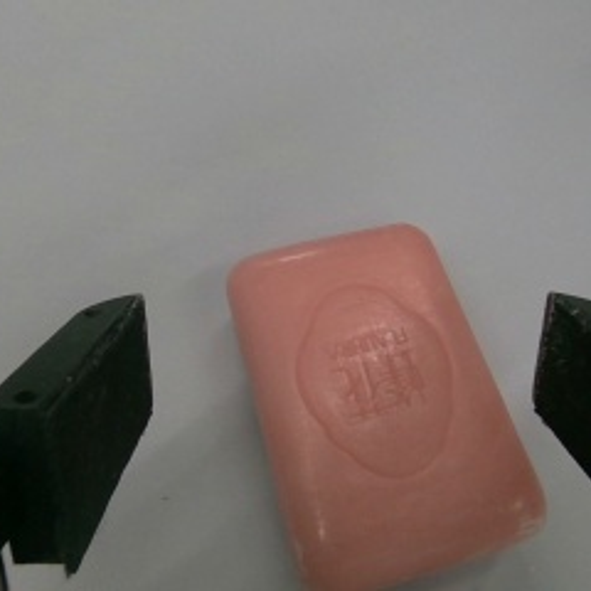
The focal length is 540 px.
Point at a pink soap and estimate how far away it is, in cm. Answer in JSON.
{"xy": [410, 493], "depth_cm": 10.5}
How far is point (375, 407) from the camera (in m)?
0.112
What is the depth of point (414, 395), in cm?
11.3
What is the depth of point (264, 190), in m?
0.171
